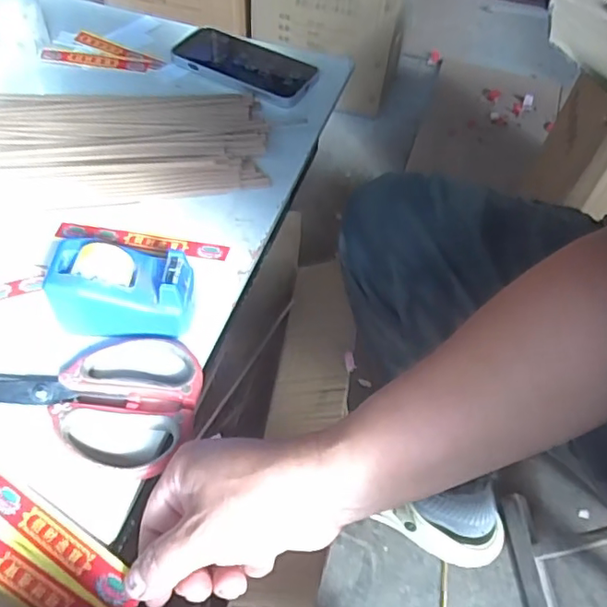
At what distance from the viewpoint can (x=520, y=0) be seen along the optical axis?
162.0 centimetres

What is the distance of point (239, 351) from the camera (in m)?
0.874

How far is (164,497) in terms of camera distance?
330mm

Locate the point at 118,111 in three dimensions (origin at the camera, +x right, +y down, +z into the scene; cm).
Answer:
(-18.1, -18.8, 56.3)

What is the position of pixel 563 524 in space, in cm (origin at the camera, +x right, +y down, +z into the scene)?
(36.5, 31.0, 79.6)

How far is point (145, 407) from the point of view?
1.281 ft

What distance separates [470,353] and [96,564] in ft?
0.817

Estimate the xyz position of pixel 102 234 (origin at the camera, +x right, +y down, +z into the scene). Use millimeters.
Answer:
(-172, -59, 493)

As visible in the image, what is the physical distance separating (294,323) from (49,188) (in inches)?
11.72

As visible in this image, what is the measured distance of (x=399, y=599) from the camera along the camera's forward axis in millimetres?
730

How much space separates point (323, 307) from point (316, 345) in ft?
0.167

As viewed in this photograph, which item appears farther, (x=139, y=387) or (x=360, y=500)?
(x=139, y=387)

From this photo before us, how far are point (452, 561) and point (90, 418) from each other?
0.560m

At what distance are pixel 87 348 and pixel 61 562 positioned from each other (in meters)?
0.148

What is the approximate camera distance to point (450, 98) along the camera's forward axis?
136.5cm

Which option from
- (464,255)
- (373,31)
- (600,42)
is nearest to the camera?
(464,255)

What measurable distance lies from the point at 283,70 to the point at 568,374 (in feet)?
1.548

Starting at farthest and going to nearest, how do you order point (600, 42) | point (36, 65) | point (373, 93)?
1. point (373, 93)
2. point (600, 42)
3. point (36, 65)

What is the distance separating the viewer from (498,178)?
1.267 metres

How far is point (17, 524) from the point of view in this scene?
347 mm

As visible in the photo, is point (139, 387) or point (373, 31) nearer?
point (139, 387)

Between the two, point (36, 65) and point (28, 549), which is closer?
point (28, 549)

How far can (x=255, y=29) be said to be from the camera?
3.985 feet
